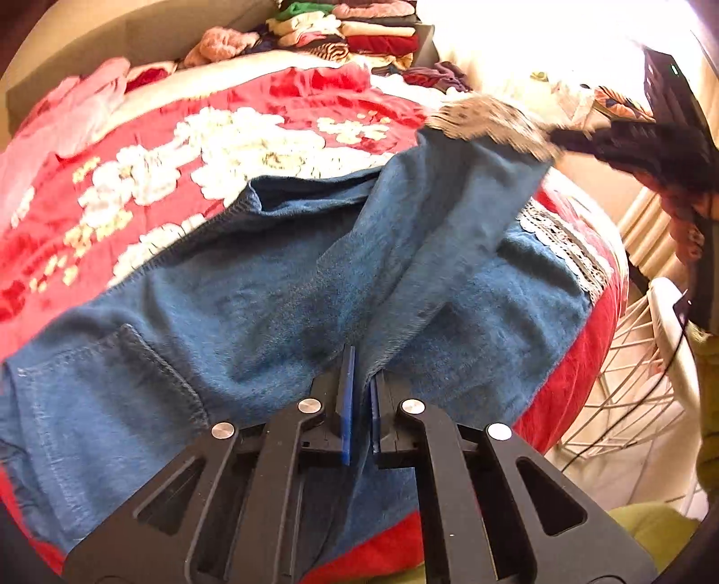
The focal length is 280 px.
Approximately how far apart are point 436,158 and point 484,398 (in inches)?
6.28

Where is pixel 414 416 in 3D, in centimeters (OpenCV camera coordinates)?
(1.6, 3.7, 7.2)

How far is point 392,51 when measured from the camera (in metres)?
1.273

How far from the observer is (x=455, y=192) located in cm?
16.4

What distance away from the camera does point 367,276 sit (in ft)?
0.455

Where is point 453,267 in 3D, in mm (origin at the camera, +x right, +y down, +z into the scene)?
(47, -9, 133)

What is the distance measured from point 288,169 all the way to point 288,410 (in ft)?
0.746

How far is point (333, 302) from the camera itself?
0.429 ft

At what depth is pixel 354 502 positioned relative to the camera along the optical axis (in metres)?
0.096

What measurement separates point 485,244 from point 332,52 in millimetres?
1650

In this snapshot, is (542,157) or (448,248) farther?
(542,157)

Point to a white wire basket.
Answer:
(629, 360)

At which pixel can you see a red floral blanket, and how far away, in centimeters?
[252,135], 27.6 centimeters

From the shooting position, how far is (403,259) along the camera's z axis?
14.5cm

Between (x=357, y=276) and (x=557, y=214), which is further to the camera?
(x=557, y=214)

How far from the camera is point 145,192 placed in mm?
198

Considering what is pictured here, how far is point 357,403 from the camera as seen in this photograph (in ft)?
0.331

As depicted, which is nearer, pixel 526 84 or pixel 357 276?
pixel 357 276

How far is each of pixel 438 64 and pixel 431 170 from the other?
5.510 ft
